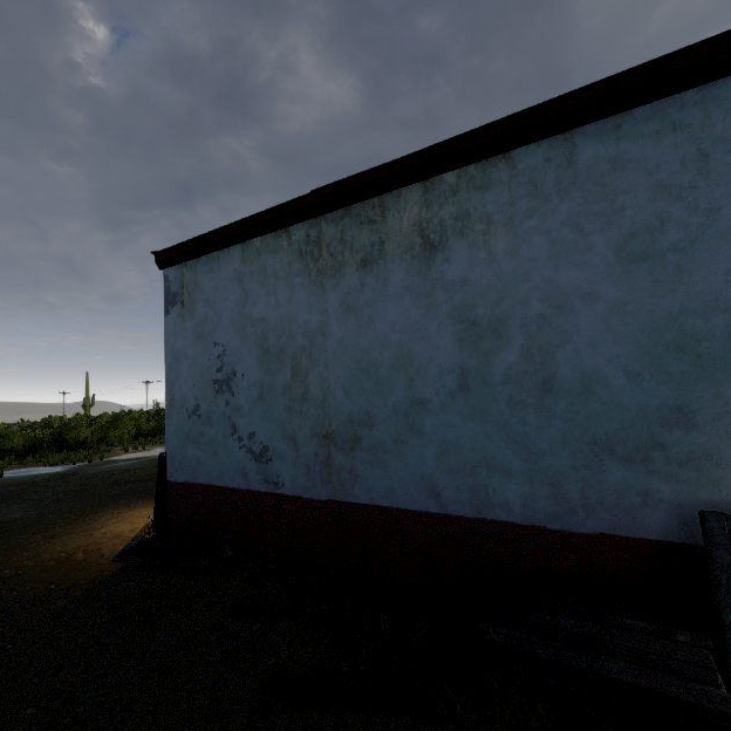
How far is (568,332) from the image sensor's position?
2995mm

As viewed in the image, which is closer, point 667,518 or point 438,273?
point 667,518

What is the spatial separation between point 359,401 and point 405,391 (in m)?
0.54

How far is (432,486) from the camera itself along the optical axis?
3492 mm

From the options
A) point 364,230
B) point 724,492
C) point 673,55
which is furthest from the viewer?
point 364,230

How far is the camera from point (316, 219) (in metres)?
4.29

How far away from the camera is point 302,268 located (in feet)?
14.3

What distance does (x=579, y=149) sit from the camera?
301 centimetres

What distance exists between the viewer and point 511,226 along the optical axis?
3.24 meters

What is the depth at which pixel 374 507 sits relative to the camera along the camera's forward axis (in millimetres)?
3784

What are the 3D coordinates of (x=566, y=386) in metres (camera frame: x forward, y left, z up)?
(2.99, -1.59, -0.16)

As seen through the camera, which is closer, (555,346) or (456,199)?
(555,346)

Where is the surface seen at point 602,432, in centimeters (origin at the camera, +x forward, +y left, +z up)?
(285, -180, -51)

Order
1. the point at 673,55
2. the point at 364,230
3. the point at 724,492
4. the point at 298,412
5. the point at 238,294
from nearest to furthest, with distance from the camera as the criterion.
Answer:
the point at 724,492 → the point at 673,55 → the point at 364,230 → the point at 298,412 → the point at 238,294

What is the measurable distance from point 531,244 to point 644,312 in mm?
988

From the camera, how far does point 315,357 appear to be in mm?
4222

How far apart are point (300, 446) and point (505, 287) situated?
273 cm

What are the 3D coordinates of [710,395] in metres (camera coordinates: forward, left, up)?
(2.56, -2.34, -0.20)

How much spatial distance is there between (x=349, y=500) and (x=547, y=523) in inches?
73.9

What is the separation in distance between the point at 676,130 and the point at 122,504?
1026cm

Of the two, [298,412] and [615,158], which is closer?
[615,158]

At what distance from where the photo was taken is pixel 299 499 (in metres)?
4.26

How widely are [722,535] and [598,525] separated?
0.70 m
